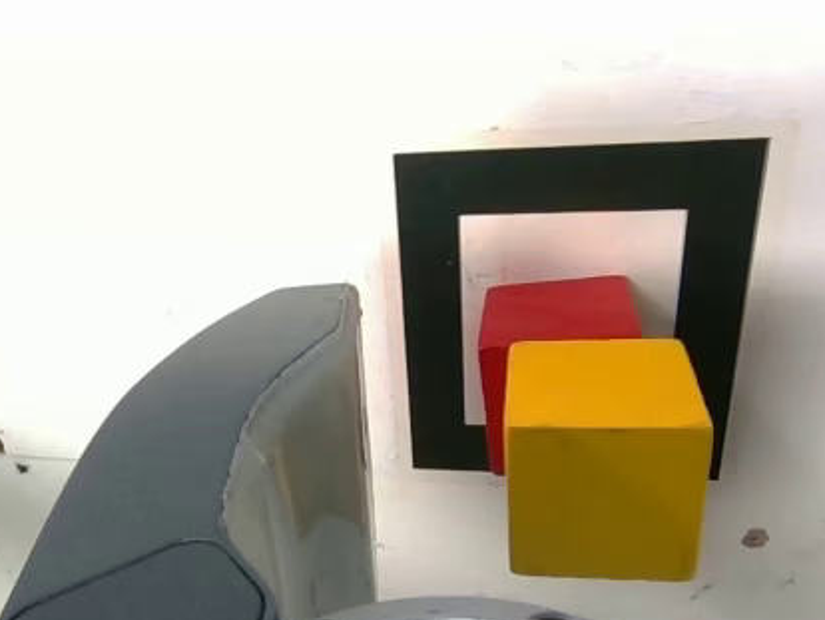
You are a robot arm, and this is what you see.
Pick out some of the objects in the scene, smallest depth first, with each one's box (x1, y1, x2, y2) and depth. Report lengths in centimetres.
- yellow cube: [504, 339, 713, 580], 15.9 cm
- red cube: [478, 275, 642, 474], 20.7 cm

